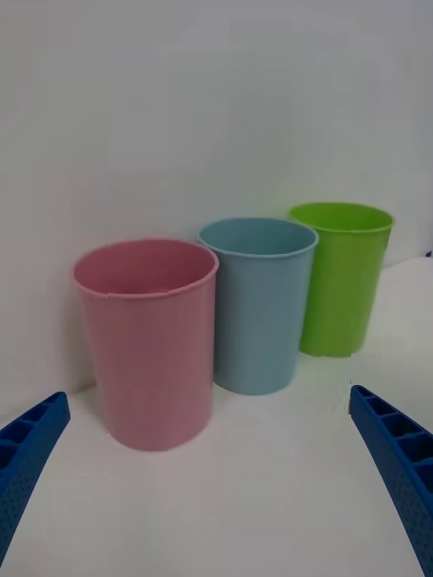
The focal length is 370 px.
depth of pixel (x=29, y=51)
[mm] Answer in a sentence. Looking through the camera, pixel (x=29, y=51) is about 371mm away.
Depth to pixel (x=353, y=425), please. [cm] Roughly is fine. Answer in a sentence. From the viewpoint of this photo, pixel (x=353, y=425) is 50cm away.
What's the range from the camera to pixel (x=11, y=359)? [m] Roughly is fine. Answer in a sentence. The distance between the lens and pixel (x=11, y=359) is 0.48m.
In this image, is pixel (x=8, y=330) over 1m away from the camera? no
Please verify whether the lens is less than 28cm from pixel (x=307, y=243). no
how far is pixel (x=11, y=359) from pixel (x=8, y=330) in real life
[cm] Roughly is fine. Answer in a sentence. Pixel (x=8, y=330) and pixel (x=11, y=359) are 4cm apart.
